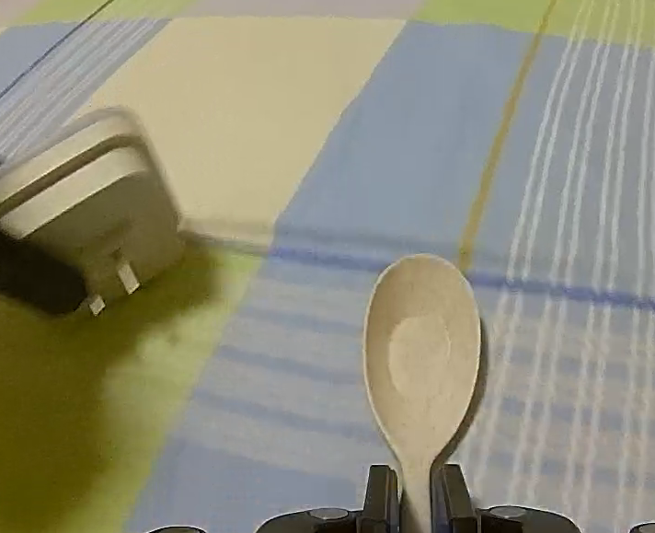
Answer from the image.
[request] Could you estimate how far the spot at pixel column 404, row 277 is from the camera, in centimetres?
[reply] 18.7 centimetres
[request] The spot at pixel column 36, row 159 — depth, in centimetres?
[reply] 19.2 centimetres
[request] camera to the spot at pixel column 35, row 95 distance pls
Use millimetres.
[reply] 361 millimetres
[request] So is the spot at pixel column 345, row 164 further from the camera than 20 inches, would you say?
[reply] nope
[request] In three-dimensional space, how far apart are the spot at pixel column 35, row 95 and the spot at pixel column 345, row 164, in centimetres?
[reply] 20.4 centimetres
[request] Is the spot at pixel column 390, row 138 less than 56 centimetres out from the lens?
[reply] yep
